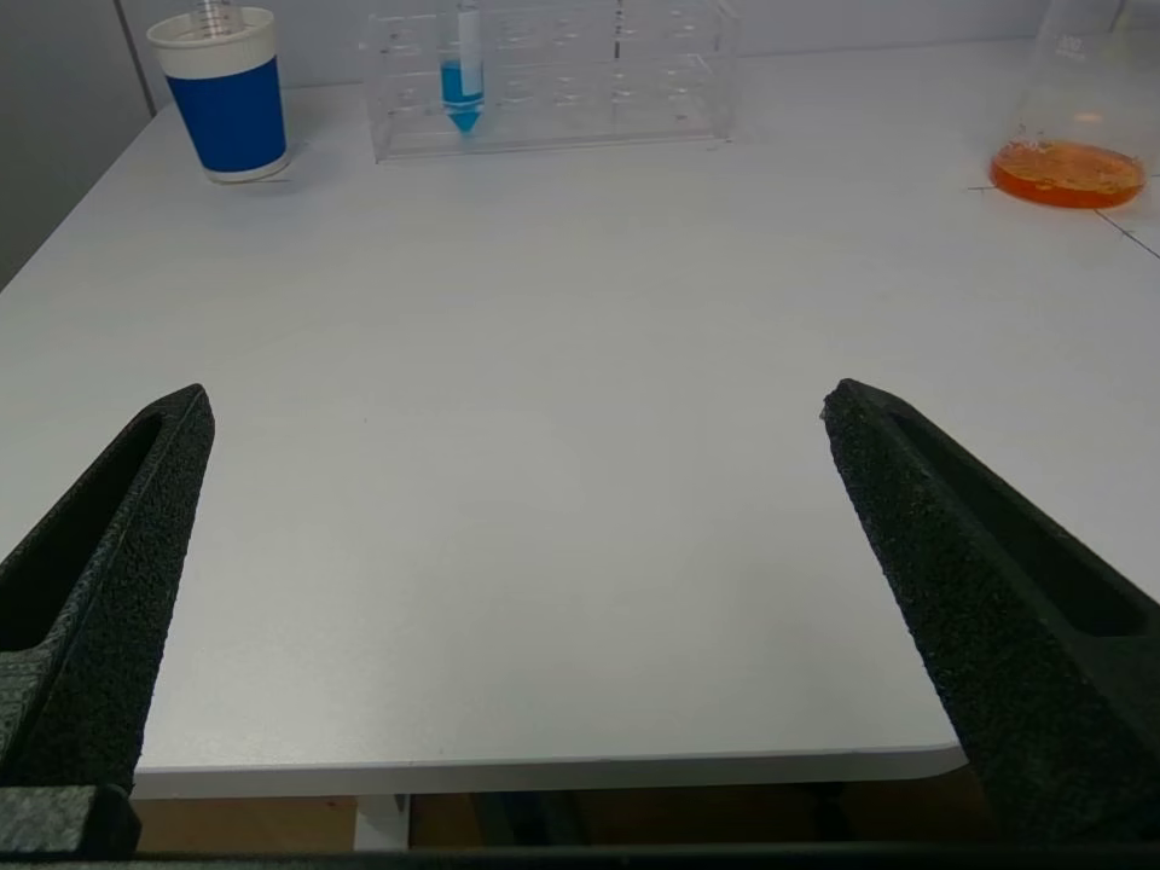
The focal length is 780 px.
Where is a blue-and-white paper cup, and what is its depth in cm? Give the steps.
Location: (219, 68)
Opposite edges: (176, 101), (280, 90)
Size in pixels = sqrt((280 - 176)^2 + (101 - 90)^2) = 105 px
Real size: about 6.4 cm
Depth = focal length * real size / size in pixels = 780 * 6.4 / 105 = 47.5 cm
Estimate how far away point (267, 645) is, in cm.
24.9
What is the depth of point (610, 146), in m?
0.51
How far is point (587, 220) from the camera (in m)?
0.44
